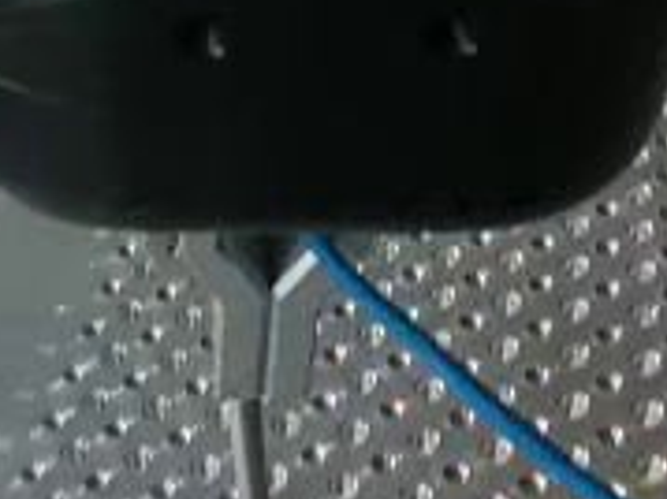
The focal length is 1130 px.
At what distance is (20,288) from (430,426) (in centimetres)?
14.9

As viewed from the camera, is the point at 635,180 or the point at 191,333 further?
the point at 635,180

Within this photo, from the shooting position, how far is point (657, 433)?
13.11 inches

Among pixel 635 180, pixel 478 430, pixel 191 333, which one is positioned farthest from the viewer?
pixel 635 180

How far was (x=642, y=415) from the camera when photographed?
343 mm

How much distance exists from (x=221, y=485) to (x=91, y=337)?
0.077 meters

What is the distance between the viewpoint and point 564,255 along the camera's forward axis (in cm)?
39.1

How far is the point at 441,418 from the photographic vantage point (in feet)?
1.107

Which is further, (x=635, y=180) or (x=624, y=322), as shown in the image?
(x=635, y=180)

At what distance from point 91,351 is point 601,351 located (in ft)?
0.519

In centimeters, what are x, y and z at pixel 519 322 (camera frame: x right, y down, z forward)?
(5.8, 2.3, 36.7)

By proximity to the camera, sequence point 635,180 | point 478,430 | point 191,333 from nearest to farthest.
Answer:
point 478,430, point 191,333, point 635,180

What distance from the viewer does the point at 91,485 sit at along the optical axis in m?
0.322

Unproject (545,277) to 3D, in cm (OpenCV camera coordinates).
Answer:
(6.8, 0.9, 38.3)

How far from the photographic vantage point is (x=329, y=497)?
0.316m

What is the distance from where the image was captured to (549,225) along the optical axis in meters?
0.402

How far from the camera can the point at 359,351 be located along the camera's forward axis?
0.359 meters

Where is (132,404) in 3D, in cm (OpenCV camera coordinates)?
(-6.1, 4.8, 34.2)

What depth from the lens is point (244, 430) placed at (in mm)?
271

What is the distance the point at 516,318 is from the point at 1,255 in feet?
0.588

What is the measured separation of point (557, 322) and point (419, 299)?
43mm
